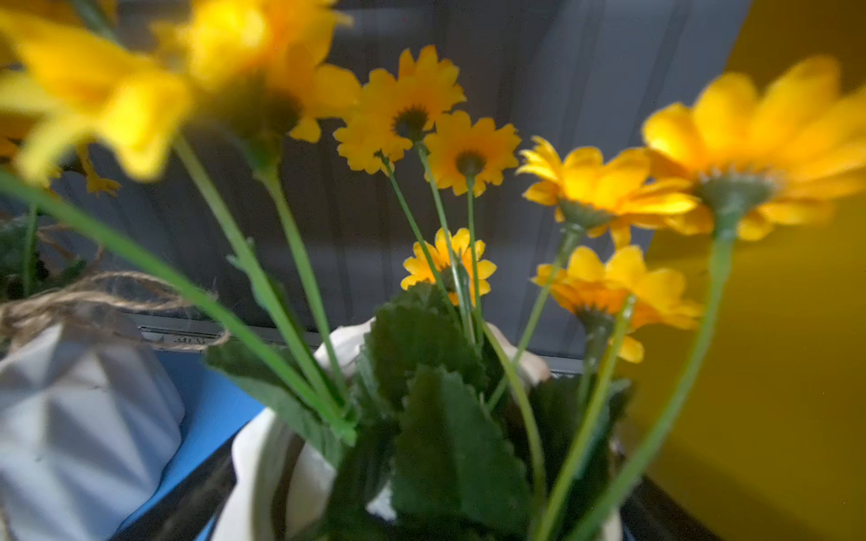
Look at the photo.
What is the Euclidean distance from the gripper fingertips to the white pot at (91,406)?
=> Distance is 4.8 inches.
